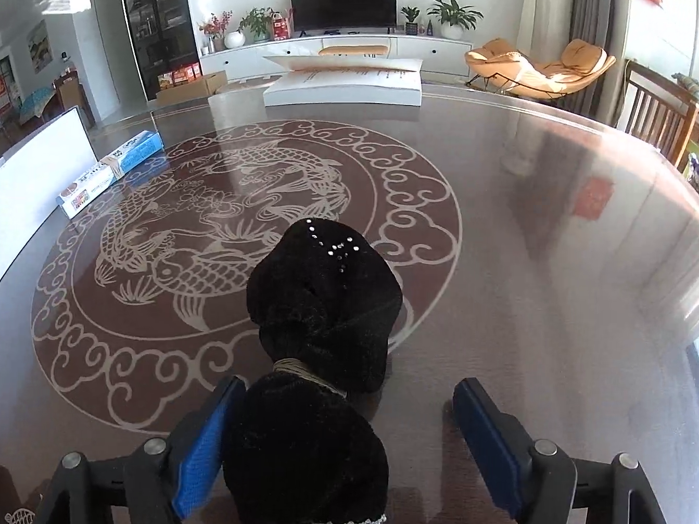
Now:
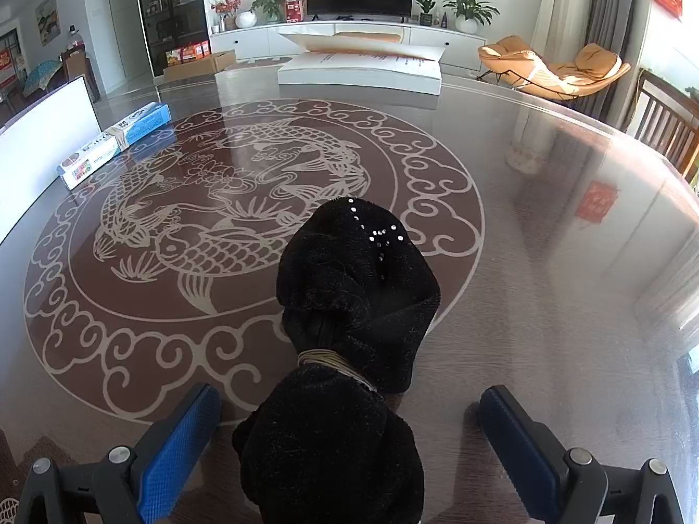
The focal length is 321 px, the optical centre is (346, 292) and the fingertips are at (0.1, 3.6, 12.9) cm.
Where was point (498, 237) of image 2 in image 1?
[485, 241]
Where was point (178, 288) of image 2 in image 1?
[174, 308]
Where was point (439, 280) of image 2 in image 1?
[403, 288]
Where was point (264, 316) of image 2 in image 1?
[251, 330]
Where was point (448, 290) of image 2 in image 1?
[424, 297]
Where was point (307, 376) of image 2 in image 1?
[270, 382]
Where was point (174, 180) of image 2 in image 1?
[167, 206]
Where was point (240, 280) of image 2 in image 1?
[230, 299]
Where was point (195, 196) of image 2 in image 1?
[188, 221]
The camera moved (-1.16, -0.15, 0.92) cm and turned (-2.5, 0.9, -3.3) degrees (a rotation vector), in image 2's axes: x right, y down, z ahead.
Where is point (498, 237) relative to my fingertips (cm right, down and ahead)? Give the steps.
In image 1: (485, 241)
Lens distortion: too large to triangulate
Depth ~ 16.9 cm
Right of the camera ~ 8.8 cm
Down from the camera ~ -3.2 cm
Offset = (right, down, depth) - fingertips = (8.8, -3.2, 16.9) - (0.1, 3.6, 12.9) = (8.7, -6.8, 4.0) cm
Between the fingers? no
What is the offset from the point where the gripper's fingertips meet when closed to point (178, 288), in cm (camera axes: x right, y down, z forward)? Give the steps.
In image 1: (174, 308)
Lens distortion: too large to triangulate
Depth ~ 14.7 cm
Right of the camera ~ -8.5 cm
Down from the camera ~ -0.2 cm
Offset = (right, down, depth) - fingertips = (-8.5, -0.2, 14.7) - (0.1, 3.6, 12.9) = (-8.6, -3.8, 1.8) cm
Between the fingers? no
